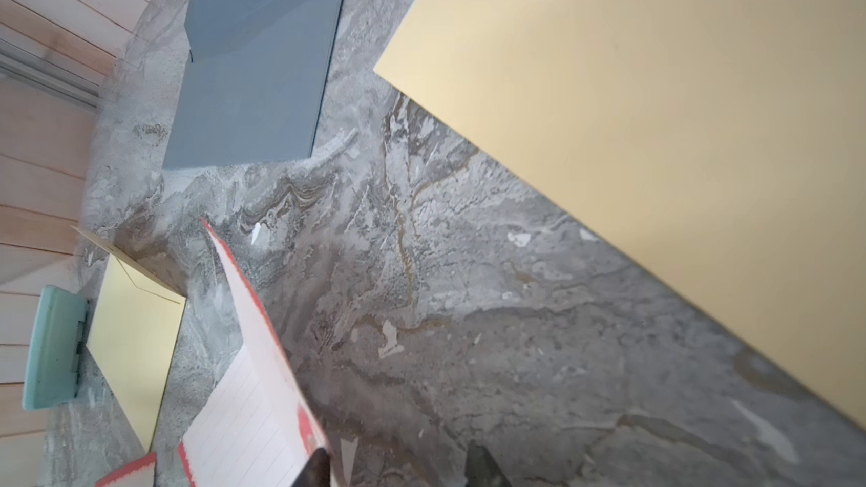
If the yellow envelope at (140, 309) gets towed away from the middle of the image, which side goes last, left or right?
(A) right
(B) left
A
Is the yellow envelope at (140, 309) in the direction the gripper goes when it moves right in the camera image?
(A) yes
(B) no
B
